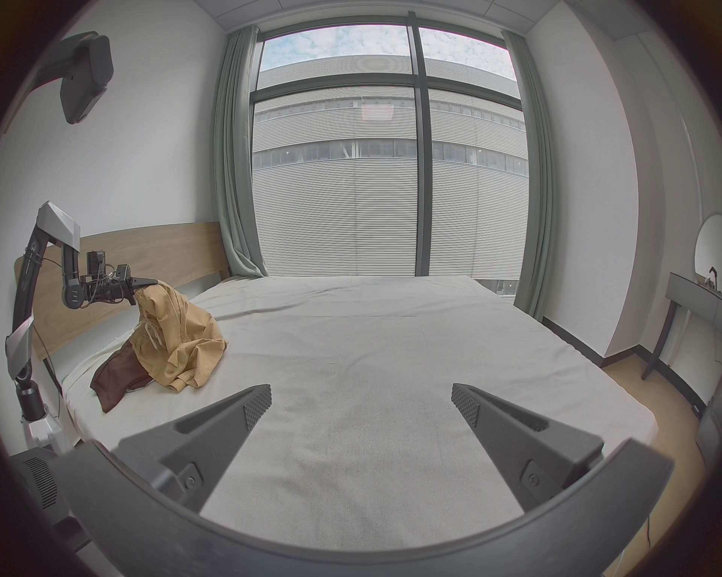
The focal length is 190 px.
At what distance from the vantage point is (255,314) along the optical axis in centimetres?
81.3

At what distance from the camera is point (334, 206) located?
1422 millimetres

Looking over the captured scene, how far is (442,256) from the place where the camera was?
4.733 ft

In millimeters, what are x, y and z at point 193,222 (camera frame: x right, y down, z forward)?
(-1175, -463, 1070)

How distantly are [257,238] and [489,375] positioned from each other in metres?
1.616

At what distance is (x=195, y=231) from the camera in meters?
1.091

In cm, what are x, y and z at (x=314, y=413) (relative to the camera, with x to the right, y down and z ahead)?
(-9.7, 26.5, 36.3)

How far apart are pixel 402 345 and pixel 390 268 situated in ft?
3.388

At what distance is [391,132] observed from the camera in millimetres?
1270

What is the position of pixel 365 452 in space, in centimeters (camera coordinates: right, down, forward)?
(0.8, 28.8, 28.0)

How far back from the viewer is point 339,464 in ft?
0.849

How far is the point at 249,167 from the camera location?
121.9cm

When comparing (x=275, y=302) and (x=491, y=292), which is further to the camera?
(x=491, y=292)

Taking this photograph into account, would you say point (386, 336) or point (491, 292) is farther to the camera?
point (491, 292)

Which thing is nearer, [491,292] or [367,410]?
[367,410]

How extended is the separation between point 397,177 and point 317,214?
26.90 inches

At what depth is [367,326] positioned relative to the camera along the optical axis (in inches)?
28.43

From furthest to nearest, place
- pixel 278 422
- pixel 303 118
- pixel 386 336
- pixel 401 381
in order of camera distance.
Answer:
pixel 303 118
pixel 386 336
pixel 401 381
pixel 278 422

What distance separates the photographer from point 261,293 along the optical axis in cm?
109.2

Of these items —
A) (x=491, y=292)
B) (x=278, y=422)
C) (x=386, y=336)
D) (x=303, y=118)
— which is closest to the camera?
(x=278, y=422)

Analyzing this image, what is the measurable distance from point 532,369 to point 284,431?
0.656 m

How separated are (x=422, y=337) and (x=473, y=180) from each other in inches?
53.46

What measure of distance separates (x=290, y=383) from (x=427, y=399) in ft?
1.087
